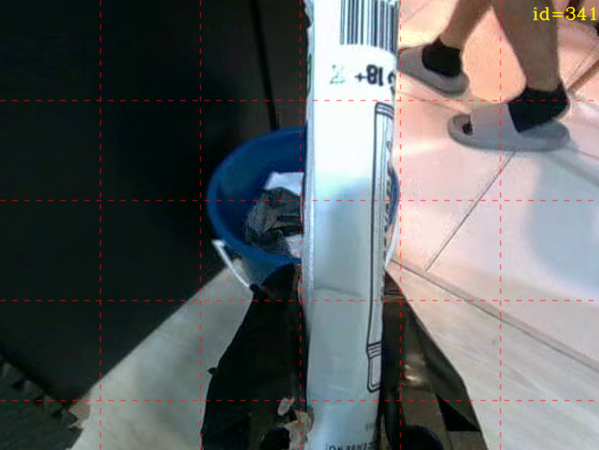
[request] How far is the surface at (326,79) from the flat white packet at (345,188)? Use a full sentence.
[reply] Taking depth into account, the surface at (326,79) and the flat white packet at (345,188) are 1.6 cm apart.
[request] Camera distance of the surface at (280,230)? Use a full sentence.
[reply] The range from the camera to the surface at (280,230) is 71.5 cm.
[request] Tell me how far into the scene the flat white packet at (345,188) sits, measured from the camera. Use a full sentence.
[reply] The picture puts the flat white packet at (345,188) at a depth of 6.6 cm.
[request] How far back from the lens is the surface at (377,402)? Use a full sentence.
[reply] The distance from the camera to the surface at (377,402) is 7.0 cm.
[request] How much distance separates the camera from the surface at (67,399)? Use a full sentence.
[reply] The camera sees the surface at (67,399) at a depth of 75.0 cm.
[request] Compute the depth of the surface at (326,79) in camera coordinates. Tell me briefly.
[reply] The depth of the surface at (326,79) is 6.7 cm.
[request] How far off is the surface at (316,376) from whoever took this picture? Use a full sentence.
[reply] The camera is separated from the surface at (316,376) by 6.7 cm.
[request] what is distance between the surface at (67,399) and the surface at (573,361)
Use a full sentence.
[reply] Between the surface at (67,399) and the surface at (573,361), the distance is 83.7 cm.
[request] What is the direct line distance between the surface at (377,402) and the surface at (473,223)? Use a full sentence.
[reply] The straight-line distance between the surface at (377,402) and the surface at (473,223) is 94.9 cm.
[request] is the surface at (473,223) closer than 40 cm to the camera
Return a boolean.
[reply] false
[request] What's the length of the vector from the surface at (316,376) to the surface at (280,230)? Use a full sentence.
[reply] The distance of the surface at (316,376) from the surface at (280,230) is about 64.9 cm.
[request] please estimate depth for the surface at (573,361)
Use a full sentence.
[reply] The surface at (573,361) lies at roughly 76.1 cm from the camera.
